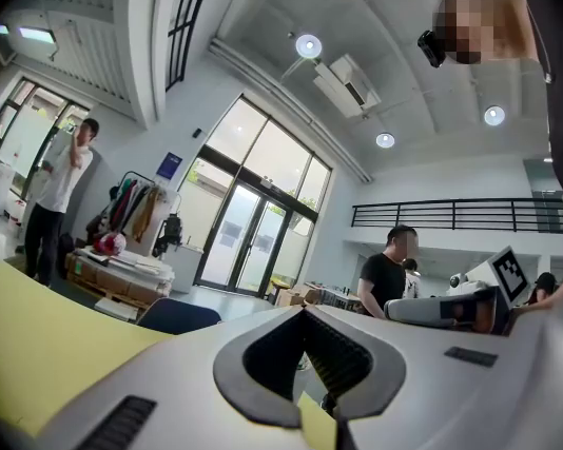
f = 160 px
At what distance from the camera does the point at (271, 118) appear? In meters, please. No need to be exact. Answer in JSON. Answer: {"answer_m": 3.8}
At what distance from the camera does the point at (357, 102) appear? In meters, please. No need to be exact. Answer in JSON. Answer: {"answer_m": 2.7}
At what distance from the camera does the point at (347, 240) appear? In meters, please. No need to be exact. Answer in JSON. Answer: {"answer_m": 4.6}
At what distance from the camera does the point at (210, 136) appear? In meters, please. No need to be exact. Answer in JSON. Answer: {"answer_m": 3.1}
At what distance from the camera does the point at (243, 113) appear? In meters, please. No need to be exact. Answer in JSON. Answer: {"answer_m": 3.5}
